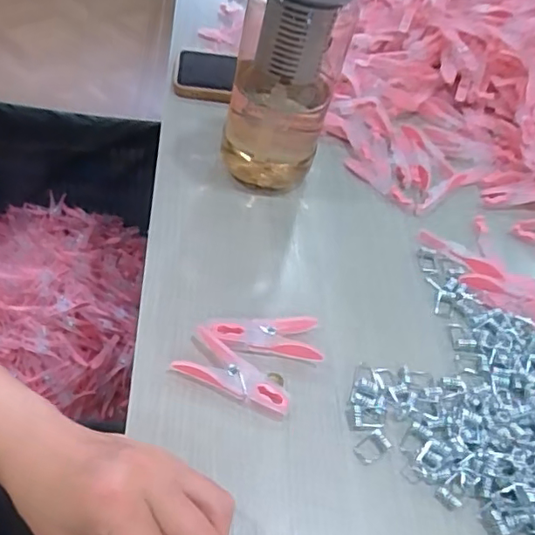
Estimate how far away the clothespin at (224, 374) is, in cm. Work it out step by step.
Edges: (171, 362), (286, 413)
True size: about 8.5 cm
Apparent size = sqrt((286 - 171)^2 + (413 - 362)^2) = 126 px
Focal length: about 550 px
Depth = focal length * true size / apparent size = 550 * 8.5 / 126 = 37.1 cm
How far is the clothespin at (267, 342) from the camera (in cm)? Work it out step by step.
Edges: (197, 331), (319, 351)
True size: about 8.7 cm
Apparent size = sqrt((319 - 197)^2 + (351 - 331)^2) = 124 px
Depth = focal length * true size / apparent size = 550 * 8.7 / 124 = 38.6 cm
